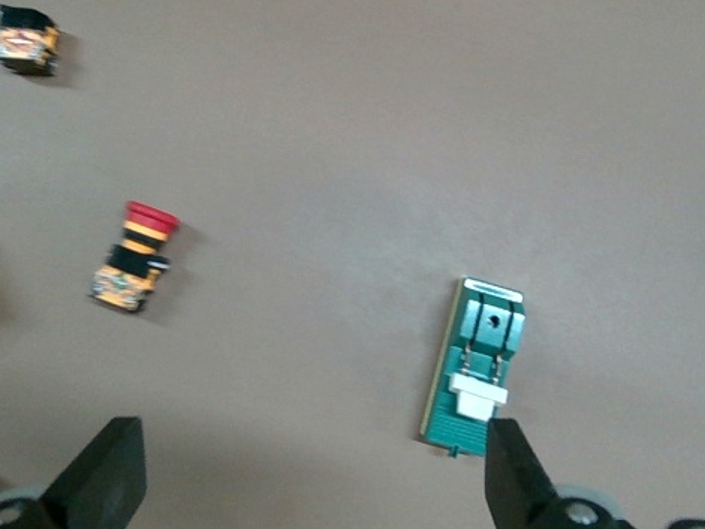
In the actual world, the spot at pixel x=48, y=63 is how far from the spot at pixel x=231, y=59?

Looks like 13.9 cm.

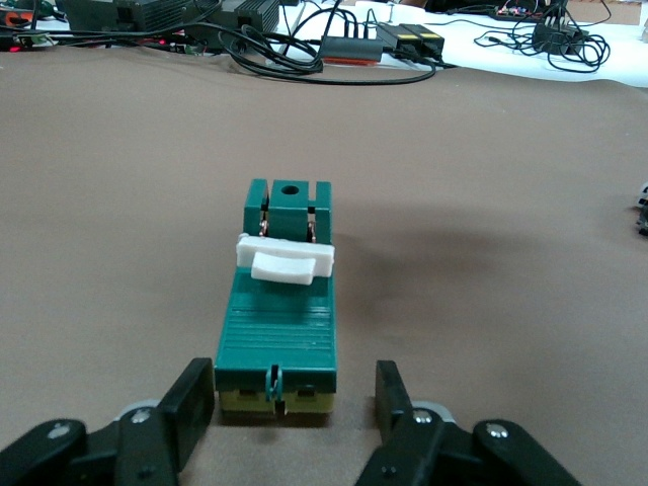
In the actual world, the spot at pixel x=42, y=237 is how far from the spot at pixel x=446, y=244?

Looks like 24.2 cm.

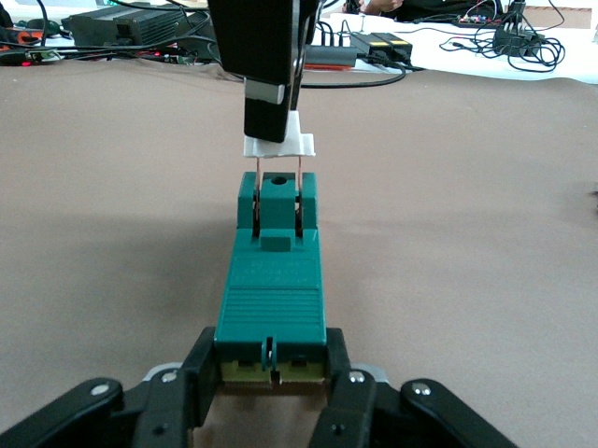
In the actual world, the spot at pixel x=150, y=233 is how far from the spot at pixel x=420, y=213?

Looks like 18.4 cm.

